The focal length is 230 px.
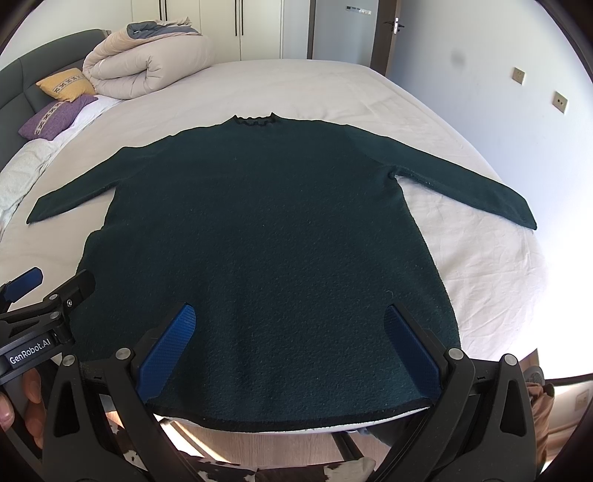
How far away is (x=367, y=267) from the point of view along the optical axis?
307mm

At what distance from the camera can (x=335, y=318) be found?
0.873 ft

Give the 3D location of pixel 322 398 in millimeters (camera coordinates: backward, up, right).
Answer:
(-210, -172, 37)

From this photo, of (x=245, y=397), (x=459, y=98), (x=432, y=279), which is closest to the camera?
(x=245, y=397)

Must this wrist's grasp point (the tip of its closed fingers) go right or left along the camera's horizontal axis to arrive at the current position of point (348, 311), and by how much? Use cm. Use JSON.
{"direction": "right", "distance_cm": 7.2}

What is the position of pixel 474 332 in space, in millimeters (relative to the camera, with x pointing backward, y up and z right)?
(-237, -131, 274)

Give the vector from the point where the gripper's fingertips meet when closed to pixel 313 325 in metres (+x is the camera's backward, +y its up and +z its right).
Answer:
(-0.132, -0.061, 0.028)

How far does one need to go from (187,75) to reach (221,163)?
49.09 inches

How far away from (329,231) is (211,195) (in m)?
0.212

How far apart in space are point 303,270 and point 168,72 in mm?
1436

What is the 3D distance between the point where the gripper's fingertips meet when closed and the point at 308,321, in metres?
0.147

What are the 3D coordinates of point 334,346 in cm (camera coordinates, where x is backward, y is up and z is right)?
(-24.7, -12.0, 5.2)

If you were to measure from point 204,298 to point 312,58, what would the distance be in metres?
3.371

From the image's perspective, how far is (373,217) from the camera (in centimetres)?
36.2

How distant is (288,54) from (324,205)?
8.863ft

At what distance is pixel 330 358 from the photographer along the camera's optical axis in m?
0.238

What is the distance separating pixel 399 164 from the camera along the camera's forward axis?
17.62 inches

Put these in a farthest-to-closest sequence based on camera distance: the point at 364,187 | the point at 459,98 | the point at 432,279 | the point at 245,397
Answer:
the point at 459,98 > the point at 364,187 > the point at 432,279 > the point at 245,397

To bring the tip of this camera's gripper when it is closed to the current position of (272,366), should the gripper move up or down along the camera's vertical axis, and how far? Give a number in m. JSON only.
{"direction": "down", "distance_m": 0.102}

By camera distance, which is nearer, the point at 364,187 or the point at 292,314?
the point at 292,314

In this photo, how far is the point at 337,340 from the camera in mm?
250

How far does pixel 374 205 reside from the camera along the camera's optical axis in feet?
1.240

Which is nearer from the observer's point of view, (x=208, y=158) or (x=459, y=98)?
(x=208, y=158)

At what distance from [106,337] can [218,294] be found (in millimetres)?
184

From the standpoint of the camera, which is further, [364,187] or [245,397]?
[364,187]

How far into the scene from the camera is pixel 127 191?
403mm

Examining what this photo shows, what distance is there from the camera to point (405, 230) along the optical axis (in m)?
0.348
